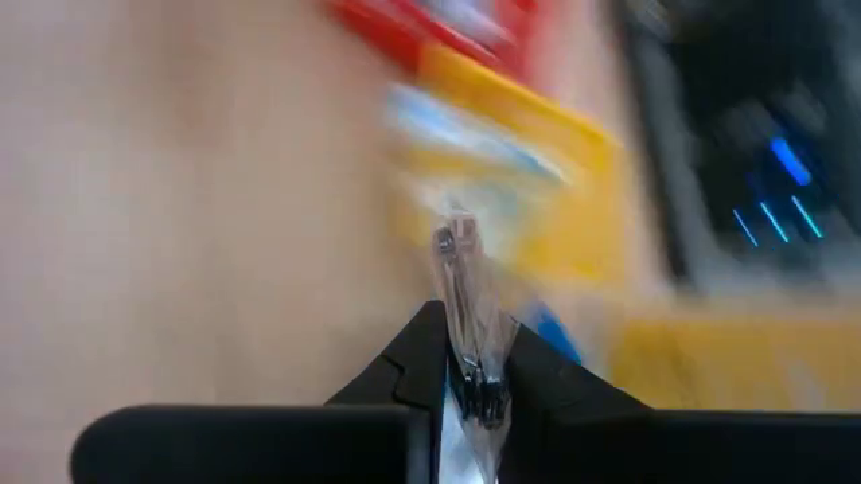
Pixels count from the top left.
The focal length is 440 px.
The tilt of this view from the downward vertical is 33°.
